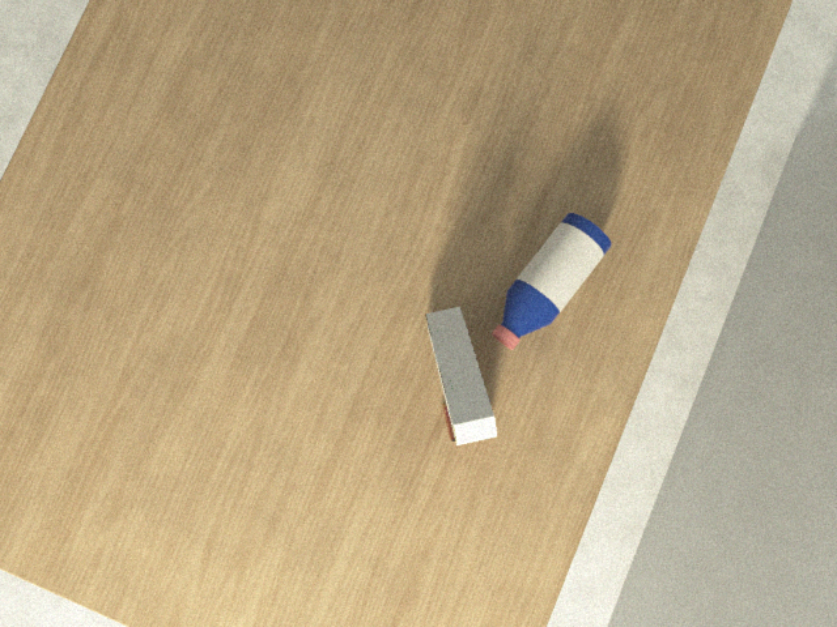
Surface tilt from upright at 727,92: 90°
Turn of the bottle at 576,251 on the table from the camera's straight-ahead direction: 41°
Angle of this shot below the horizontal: 84°
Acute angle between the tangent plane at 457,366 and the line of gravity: 45°
